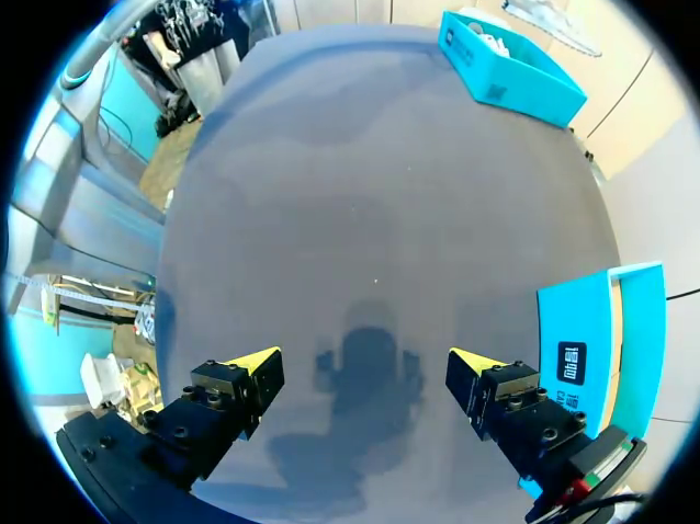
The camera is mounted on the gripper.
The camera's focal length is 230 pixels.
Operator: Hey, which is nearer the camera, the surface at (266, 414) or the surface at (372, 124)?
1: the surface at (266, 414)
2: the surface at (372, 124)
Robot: 1
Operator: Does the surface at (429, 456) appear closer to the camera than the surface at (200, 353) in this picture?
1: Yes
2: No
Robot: 1
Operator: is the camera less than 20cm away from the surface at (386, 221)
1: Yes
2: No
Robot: 2
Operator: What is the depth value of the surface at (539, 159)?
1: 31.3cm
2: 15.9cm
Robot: 1
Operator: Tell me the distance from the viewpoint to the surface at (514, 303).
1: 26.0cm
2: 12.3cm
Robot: 1
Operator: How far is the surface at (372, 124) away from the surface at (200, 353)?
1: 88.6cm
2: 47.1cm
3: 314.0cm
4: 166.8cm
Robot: 2
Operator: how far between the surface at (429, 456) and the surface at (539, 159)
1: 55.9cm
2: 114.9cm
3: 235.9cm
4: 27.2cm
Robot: 1
